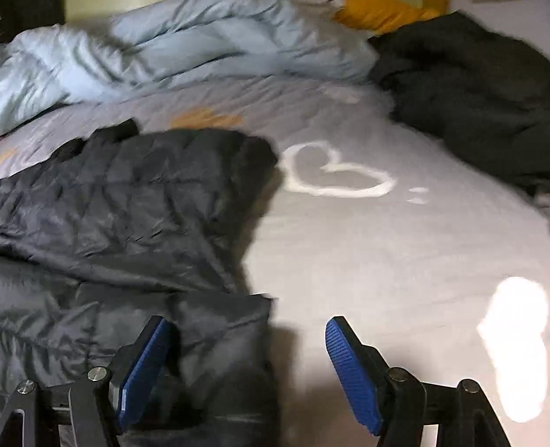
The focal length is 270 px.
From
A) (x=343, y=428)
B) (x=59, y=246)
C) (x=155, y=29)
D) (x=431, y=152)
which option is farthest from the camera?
(x=155, y=29)

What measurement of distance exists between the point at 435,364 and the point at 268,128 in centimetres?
38.0

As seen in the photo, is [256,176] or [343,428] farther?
[256,176]

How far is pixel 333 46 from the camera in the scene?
57.3 centimetres

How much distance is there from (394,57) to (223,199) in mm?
453

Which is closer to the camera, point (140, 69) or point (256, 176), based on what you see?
point (256, 176)

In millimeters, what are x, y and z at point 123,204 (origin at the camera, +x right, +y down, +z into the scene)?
(-123, -18, 197)

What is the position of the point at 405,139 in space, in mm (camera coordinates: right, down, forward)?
(217, -141, 393)

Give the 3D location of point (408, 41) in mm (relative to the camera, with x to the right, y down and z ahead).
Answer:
(228, -303, 330)

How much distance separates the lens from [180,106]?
494 millimetres

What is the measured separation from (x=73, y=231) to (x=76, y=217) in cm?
1.3

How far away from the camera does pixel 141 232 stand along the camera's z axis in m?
0.19

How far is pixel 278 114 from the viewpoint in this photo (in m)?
0.45

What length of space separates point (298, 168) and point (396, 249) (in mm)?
153

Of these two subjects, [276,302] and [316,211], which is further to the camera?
[316,211]

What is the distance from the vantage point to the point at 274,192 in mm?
283

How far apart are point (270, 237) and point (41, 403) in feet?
0.68

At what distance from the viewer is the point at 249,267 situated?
21.1 cm

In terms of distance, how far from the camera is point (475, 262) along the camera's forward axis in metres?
0.21

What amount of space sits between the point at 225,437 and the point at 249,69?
0.73 metres

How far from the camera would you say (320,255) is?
218 millimetres

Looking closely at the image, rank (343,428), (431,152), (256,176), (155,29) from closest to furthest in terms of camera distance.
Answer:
(343,428), (256,176), (431,152), (155,29)

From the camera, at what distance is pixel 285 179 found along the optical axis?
0.30 metres
